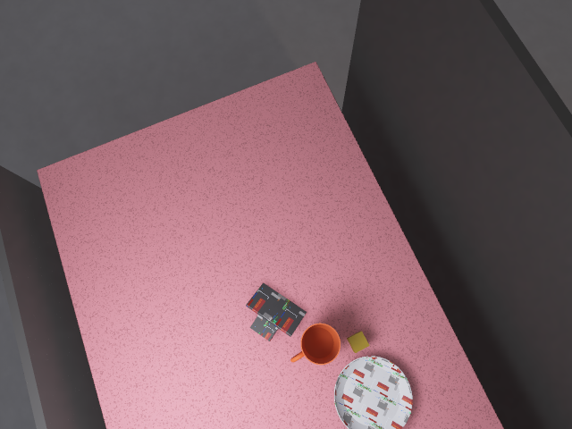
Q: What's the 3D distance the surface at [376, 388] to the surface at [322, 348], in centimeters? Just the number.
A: 15
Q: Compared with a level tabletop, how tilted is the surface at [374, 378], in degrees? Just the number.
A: 0
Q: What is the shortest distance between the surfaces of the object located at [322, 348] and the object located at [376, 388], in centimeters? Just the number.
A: 4
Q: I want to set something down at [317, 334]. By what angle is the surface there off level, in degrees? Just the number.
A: 0
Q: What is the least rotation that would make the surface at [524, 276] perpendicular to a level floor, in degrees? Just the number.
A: 0
